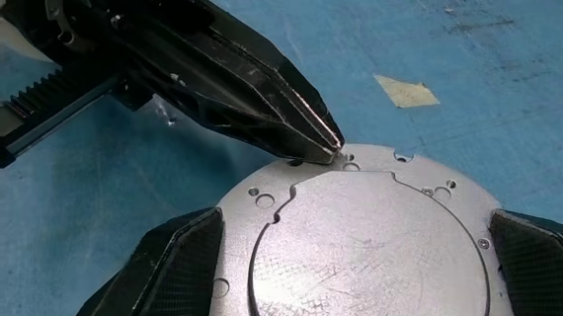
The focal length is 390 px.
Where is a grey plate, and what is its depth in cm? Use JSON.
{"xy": [361, 301], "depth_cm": 8.2}
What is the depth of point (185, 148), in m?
0.17
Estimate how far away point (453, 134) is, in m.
0.19
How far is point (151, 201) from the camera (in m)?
0.15
